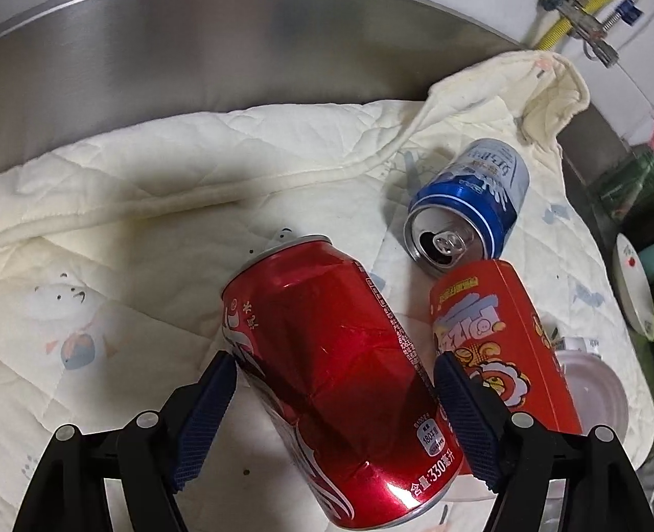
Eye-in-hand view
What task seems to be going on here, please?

Picking up an item with a gripper

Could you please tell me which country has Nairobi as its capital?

Nairobi is the capital of Kenya.

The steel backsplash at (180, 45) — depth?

around 125 mm

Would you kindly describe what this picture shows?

A black two-fingered gripper reaches toward drink cans and a printed container lying on a pale quilted cloth, with a metal surface behind them.

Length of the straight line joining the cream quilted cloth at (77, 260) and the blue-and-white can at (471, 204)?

around 215 mm

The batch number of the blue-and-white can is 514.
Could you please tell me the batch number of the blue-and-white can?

The batch number of the blue-and-white can is 514.

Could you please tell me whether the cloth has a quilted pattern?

Yes, the cloth has a quilted pattern.

